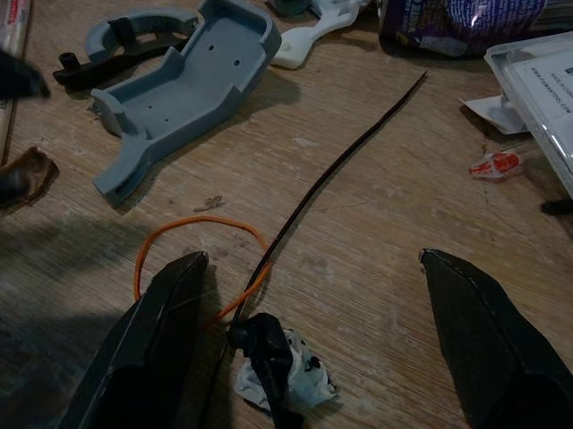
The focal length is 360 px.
What's the camera's distance to the surface at (227, 90)? (Unit: centimetres) Round it. Tell me briefly.
Answer: 16 centimetres, roughly.
How far away does the surface at (436, 94) sit from the point where this was shot? (Unit: centimetres) Round it. Tell me briefly.
Answer: Approximately 17 centimetres.
What's the straight distance from the surface at (534, 101) over to the surface at (227, 90)? (Unit: centimetres) Round it. Tell me briefly.
Answer: The distance is about 12 centimetres.
Depth of the surface at (567, 172) from the viewer? (Unit: centimetres) Round it. Tell me briefly.
Answer: The surface at (567, 172) sits about 11 centimetres away.
Which is farther out, the surface at (491, 399) or the surface at (534, 101)? Tell me briefly.
Answer: I'd go with the surface at (534, 101).
nearer the camera? the surface at (447, 138) or the surface at (423, 259)
Tell me briefly.
Answer: The surface at (423, 259) is in front.
